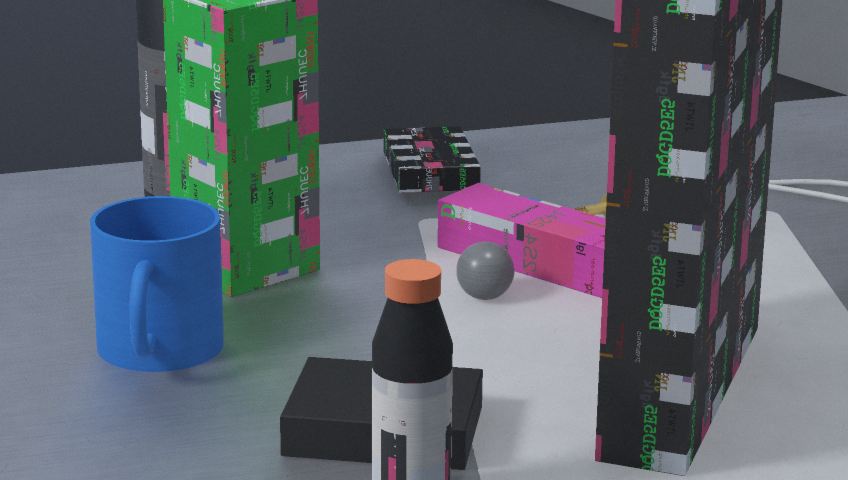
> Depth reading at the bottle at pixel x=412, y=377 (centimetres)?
109 cm
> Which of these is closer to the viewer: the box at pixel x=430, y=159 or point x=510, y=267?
point x=510, y=267
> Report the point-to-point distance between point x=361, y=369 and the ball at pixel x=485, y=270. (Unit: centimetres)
17 cm
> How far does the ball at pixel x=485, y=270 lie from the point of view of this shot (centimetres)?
138 cm
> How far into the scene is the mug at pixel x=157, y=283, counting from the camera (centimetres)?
127 cm
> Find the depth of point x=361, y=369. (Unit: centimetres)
123 cm
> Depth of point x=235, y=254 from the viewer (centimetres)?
139 cm
